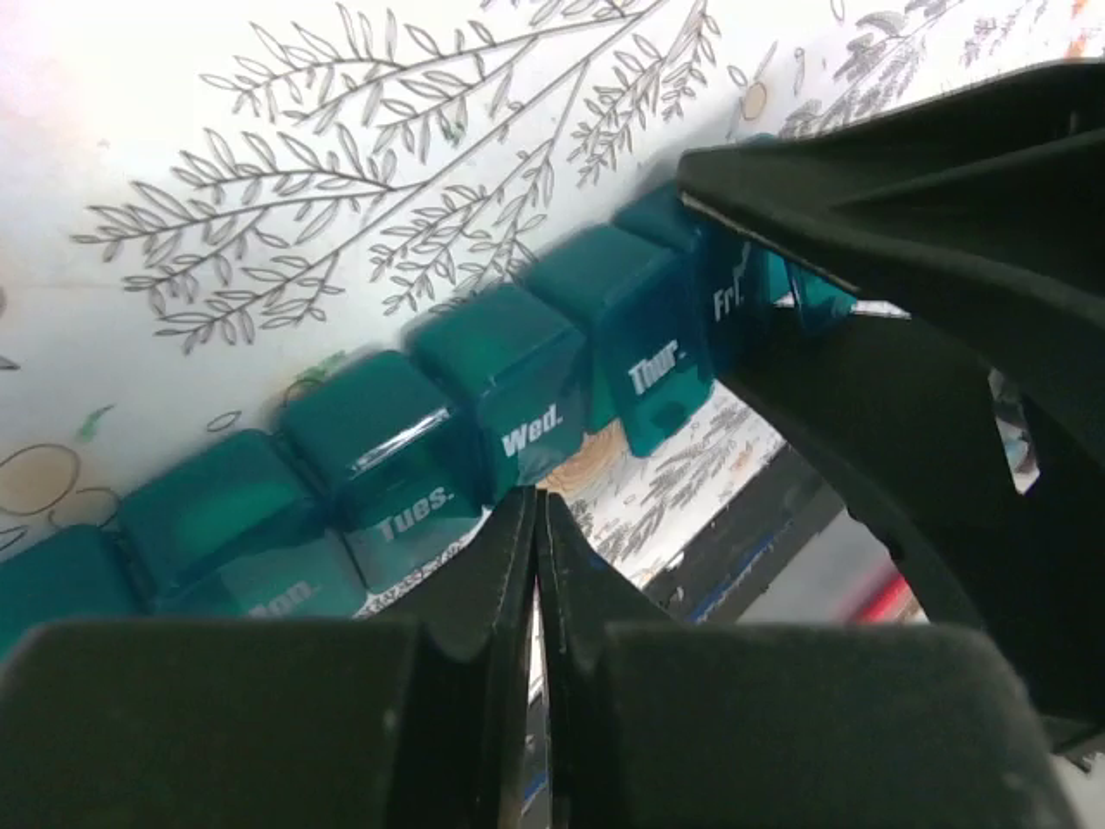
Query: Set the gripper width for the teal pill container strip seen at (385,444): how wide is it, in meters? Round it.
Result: 0.03 meters
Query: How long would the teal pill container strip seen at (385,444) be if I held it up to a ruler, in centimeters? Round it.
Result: 4 centimeters
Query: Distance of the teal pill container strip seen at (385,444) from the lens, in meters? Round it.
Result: 0.11 meters
